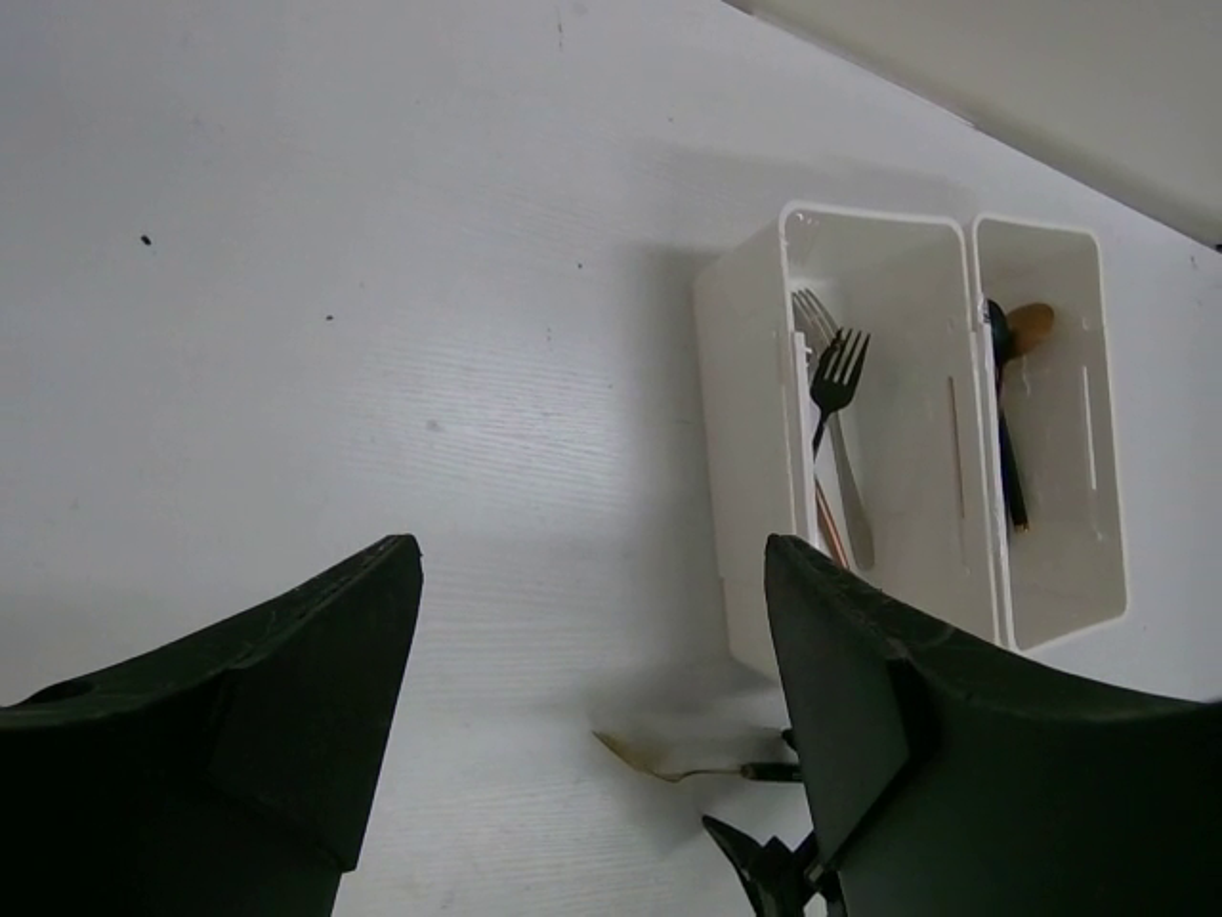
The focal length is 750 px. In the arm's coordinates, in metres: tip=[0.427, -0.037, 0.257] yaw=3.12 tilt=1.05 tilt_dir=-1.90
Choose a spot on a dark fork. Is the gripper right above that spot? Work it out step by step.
Dark fork: pixel (837, 373)
Where the gripper would land: (372, 540)
Gap right in the image ~ 0.271 m
Gap up in the image ~ 0.102 m
Image right, in the arm's axes = (cos(yaw), sin(yaw)) = (cos(3.12), sin(3.12)) = (-1.000, 0.022)
Image up, in the arm's axes = (-sin(yaw), cos(yaw)) = (-0.022, -1.000)
Move = gap right * image right + gap up * image up = 0.271 * (-1.000, 0.022) + 0.102 * (-0.022, -1.000) = (-0.273, -0.096) m
Goal = tip + move = (0.427, -0.037) + (-0.273, -0.096) = (0.154, -0.133) m
Distance to move = sqrt((-0.273)**2 + (-0.096)**2) = 0.289 m
Lined up (within 0.02 m)? 0.289 >= 0.02, so no
